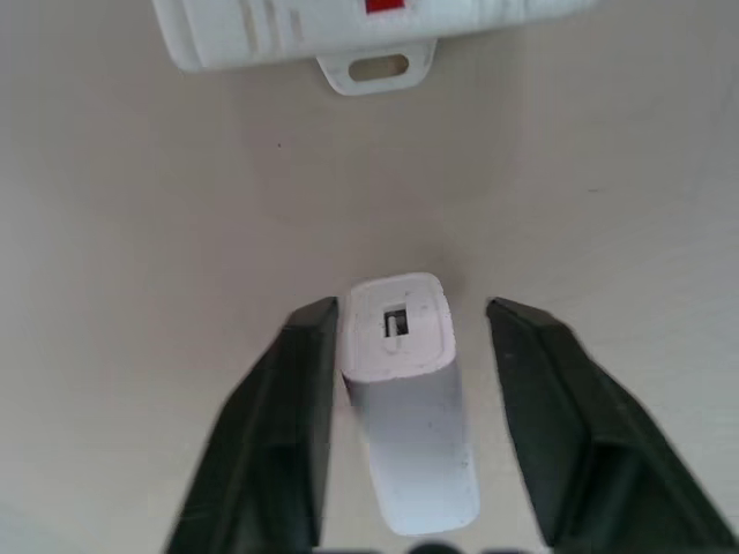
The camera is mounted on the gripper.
**Not the pixel distance, the real one: how far is the point at (364,261) from the spot seen at (408,381)?**
3.7 centimetres.

**From where the camera is, is the spot seen at (408,381) the more distant one compared to the point at (427,248)? Return a boolean.**
False

**farther from camera: the point at (206,69) or the point at (335,275)?**
The point at (335,275).

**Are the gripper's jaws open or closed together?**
The jaws are open, with a gap between them.

**Estimate the camera's range to the point at (364,261).**
11.3 centimetres.

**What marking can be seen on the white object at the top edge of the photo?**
It has a small red rectangular patch on it.

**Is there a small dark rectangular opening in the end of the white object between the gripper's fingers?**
Yes, there is.

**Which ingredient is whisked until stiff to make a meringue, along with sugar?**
Egg whites

